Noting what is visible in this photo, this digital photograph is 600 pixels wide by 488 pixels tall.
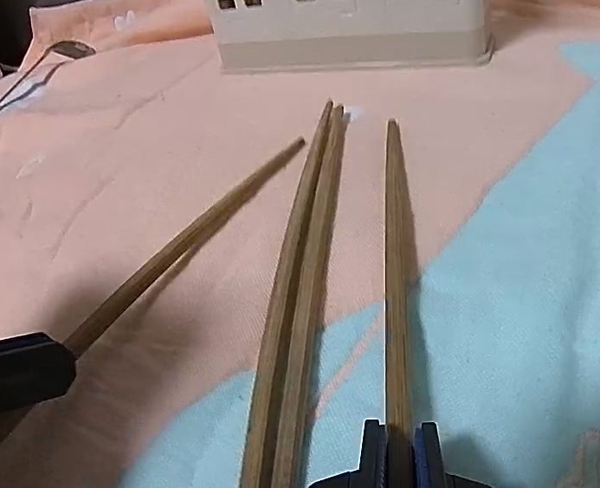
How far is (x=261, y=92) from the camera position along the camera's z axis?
334 mm

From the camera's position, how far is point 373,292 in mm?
179

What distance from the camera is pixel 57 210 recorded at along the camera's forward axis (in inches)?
11.30

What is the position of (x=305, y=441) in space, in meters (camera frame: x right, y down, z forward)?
(0.000, 0.055, 0.143)

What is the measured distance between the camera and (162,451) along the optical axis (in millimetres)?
152

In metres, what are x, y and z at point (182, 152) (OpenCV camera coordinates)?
(-0.067, -0.052, 0.296)

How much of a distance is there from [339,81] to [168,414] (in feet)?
0.76

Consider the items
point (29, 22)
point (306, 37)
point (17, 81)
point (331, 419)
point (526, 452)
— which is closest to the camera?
point (526, 452)

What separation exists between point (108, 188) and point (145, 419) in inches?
6.37

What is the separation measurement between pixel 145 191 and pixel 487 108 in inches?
7.16

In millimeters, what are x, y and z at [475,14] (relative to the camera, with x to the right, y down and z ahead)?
(99, -141, 288)

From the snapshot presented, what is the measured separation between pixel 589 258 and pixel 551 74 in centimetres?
16.5

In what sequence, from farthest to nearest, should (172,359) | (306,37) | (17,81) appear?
1. (17,81)
2. (306,37)
3. (172,359)

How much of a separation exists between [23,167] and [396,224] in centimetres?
29.2

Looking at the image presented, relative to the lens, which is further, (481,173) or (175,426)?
(481,173)

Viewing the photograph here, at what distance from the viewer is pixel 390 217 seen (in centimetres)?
20.1

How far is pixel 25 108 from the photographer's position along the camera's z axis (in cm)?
43.1

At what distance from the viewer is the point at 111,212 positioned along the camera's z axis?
26.6 cm

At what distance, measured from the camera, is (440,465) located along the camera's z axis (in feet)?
0.32

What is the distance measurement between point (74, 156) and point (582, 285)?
314mm

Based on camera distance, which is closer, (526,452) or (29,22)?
(526,452)

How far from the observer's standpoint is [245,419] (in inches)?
6.06

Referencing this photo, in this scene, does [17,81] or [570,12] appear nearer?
[570,12]
